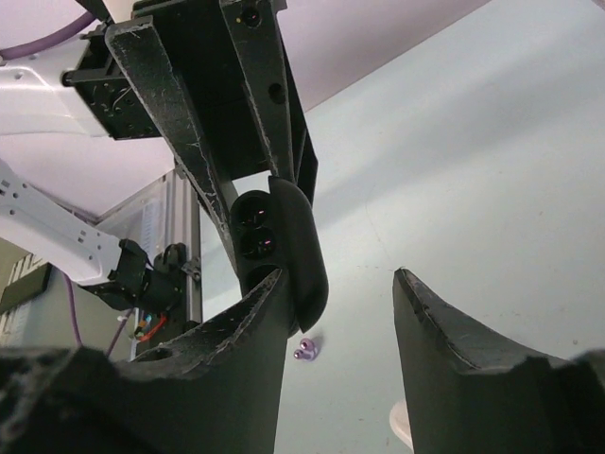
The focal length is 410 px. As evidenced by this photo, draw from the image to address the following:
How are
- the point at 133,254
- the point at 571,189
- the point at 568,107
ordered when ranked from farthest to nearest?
the point at 133,254 → the point at 568,107 → the point at 571,189

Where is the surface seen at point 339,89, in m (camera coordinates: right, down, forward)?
(0.075, -0.269, 0.793)

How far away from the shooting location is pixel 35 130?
0.336m

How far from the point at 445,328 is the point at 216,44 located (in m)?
0.165

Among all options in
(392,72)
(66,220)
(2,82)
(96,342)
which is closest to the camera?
(2,82)

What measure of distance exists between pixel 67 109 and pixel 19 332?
821mm

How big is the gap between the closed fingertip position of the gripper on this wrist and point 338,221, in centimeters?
44.1

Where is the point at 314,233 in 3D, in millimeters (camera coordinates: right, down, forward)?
(5, 2, 163)

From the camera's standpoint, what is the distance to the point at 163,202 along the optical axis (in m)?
0.860

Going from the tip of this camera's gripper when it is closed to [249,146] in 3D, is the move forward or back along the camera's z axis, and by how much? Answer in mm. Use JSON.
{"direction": "forward", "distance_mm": 84}

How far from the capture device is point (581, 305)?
371 mm

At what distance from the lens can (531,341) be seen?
15.00 inches

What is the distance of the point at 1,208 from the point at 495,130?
583mm

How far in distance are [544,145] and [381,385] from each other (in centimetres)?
34.6

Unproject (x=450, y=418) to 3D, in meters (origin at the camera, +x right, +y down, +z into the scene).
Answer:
(0.026, 0.033, 0.068)

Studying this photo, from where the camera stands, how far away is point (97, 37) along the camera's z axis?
0.312 m

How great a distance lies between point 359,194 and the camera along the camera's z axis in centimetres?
59.0

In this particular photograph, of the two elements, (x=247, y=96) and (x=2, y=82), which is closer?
(x=247, y=96)

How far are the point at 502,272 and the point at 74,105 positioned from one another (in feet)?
1.388

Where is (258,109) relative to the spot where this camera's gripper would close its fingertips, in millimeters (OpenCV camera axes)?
(-35, -71, 38)

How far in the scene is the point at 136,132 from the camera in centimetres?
31.5

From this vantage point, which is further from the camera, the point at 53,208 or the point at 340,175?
the point at 340,175

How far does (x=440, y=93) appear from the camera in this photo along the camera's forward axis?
1.958 ft

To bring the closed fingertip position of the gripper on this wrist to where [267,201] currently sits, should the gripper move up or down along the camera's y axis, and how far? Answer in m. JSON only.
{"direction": "up", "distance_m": 0.029}

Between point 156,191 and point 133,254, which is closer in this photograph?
point 133,254

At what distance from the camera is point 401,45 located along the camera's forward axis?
73.6 cm

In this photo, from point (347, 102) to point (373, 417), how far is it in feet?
1.638
